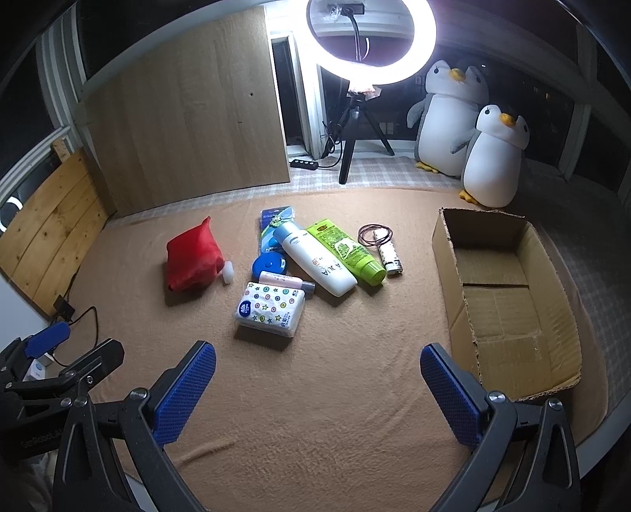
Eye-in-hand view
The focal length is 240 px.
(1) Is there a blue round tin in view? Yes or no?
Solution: yes
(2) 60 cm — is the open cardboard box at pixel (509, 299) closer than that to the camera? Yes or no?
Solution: yes
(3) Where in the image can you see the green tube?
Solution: (347, 250)
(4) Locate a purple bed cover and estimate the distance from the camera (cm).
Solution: purple bed cover not visible
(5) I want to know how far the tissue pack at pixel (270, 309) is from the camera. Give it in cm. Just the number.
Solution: 27.8
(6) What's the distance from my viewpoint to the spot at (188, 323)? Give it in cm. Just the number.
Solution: 31.2
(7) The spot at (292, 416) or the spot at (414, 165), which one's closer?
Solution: spot at (292, 416)
